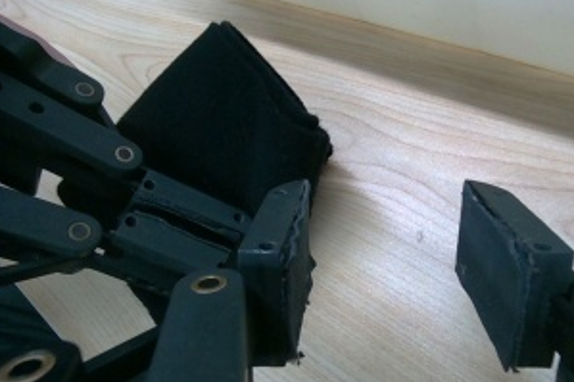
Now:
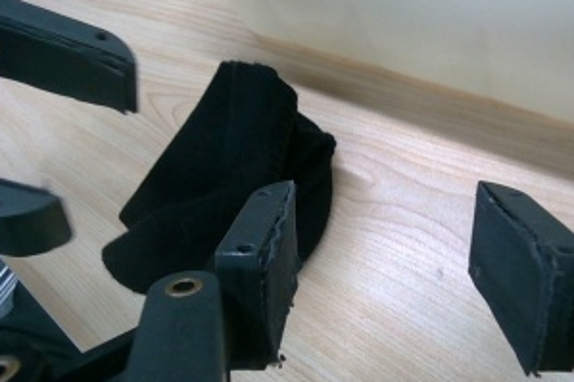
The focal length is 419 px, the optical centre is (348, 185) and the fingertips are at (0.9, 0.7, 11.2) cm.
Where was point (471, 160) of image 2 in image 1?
[457, 116]
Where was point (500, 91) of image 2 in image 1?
[490, 42]
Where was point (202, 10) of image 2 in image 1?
out of view
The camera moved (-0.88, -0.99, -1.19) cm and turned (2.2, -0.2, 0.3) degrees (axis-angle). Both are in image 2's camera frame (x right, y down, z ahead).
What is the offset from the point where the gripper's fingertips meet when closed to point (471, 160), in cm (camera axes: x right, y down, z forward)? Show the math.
Same point in image 1: (457, 116)
Lens distortion: small
Corrected for the turn = (457, 116) rotated by (-2.2, 0.2, -0.3) degrees = (458, 132)
Parallax in y = 132 − 160 = -28 px
Pixels from centre = 132 − 185 = -53 px
Depth = (focal length × move down − pixels from centre × move ahead) ÷ parallax = (419 × (-0.99) − (-53) × (-1.19)) ÷ (-28) = (-414.81 − 63.07) ÷ (-28) = -477.88 ÷ (-28) = 17.1 cm
Right of the camera = (x − centre x) × depth ÷ focal length = (471 − 348) × 17.1 ÷ 419 = 5.0 cm
Down from the camera = (y − centre y) × depth ÷ focal length = (160 − 185) × 17.1 ÷ 419 = -1.0 cm
From the fingertips = (right, down, depth) − fingertips = (5.0, -1.0, 17.1) − (0.9, 0.7, 11.2) = (4.1, -1.7, 5.9) cm
Between the fingers? no
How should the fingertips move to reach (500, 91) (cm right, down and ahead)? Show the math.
Same point in image 1: (490, 42)
Lens distortion: small
Corrected for the turn = (490, 42) rotated by (-2.2, 0.2, -0.3) degrees = (489, 59)
Parallax in y = 59 − 91 = -32 px
Pixels from centre = 59 − 185 = -126 px
Depth = (focal length × move down − pixels from centre × move ahead) ÷ parallax = (419 × (-0.99) − (-126) × (-1.19)) ÷ (-32) = (-414.81 − 149.94) ÷ (-32) = -564.75 ÷ (-32) = 17.6 cm
Right of the camera = (x − centre x) × depth ÷ focal length = (500 − 348) × 17.6 ÷ 419 = 6.4 cm
Down from the camera = (y − centre y) × depth ÷ focal length = (91 − 185) × 17.6 ÷ 419 = -3.9 cm
From the fingertips = (right, down, depth) − fingertips = (6.4, -3.9, 17.6) − (0.9, 0.7, 11.2) = (5.5, -4.6, 6.4) cm
Between the fingers? no
